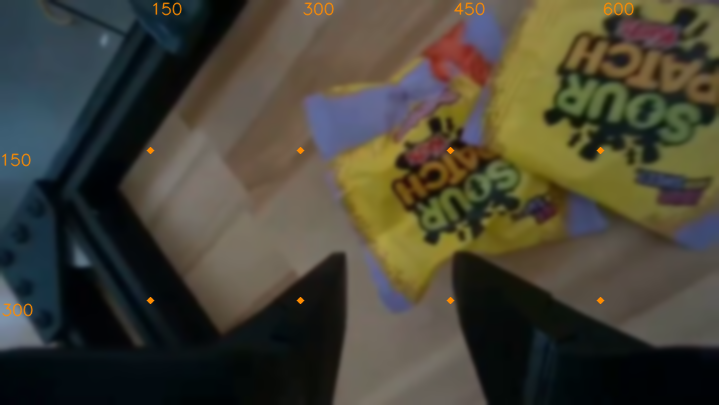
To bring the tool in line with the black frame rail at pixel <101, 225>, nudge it left.
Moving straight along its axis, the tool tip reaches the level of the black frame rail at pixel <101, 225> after 5.3 centimeters.
